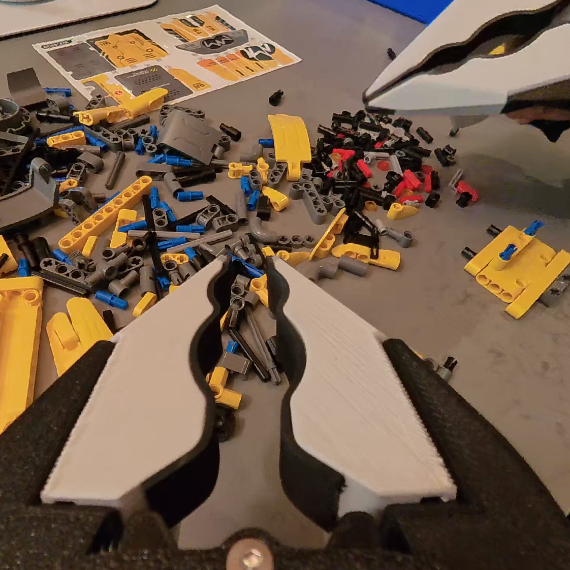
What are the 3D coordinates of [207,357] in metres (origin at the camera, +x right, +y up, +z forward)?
(-0.020, -0.018, 0.099)

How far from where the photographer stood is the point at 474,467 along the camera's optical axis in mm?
69

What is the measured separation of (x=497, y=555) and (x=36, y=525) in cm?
6.5

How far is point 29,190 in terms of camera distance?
22.2cm

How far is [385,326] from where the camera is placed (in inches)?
8.73

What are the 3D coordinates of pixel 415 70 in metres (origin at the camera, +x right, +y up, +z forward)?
(0.064, 0.107, 0.219)

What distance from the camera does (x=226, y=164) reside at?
0.274m

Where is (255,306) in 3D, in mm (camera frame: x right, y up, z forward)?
(-17, -12, 214)

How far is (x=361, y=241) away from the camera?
0.819 ft

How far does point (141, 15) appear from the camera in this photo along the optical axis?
1.295 ft

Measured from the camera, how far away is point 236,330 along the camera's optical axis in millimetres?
198

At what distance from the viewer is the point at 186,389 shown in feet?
0.262

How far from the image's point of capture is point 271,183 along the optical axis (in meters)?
0.265
